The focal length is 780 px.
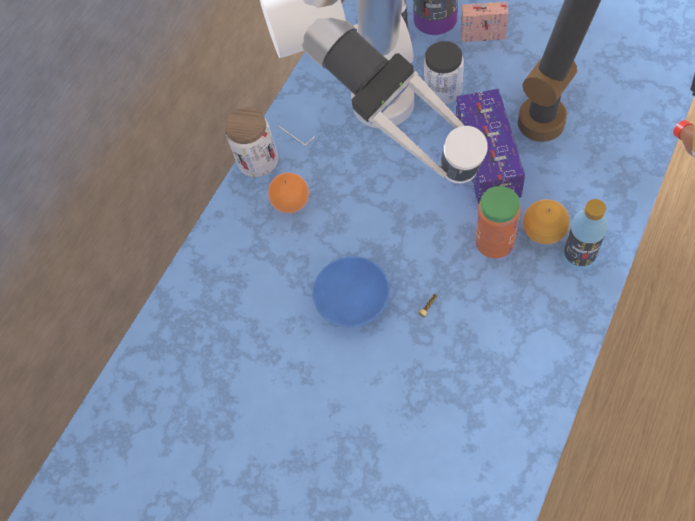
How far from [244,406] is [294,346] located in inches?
4.93

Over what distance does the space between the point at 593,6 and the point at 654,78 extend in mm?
397

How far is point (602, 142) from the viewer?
1409 mm

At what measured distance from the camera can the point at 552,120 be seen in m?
1.396

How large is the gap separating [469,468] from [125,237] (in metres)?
0.820

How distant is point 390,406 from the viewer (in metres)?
1.229

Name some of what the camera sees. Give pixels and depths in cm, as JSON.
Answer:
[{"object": "box", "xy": [499, 140], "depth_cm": 135.0}, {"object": "jar", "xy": [497, 221], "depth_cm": 121.6}, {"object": "bowl", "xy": [351, 292], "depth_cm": 132.2}]

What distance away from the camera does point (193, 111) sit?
162.9 cm

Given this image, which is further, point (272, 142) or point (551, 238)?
point (272, 142)

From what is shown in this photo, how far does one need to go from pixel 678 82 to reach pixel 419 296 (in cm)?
64.5

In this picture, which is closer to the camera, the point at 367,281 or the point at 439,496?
the point at 439,496

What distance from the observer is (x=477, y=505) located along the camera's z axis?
1148mm

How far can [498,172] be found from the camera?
52.01 inches

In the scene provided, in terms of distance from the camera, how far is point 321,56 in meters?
1.050

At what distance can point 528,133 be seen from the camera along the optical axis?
141.2 cm

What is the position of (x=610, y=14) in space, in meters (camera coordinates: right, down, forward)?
(0.516, -0.484, 1.541)

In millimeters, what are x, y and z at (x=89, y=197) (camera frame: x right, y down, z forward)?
(-465, -113, 1413)

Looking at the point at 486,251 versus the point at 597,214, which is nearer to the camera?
the point at 597,214
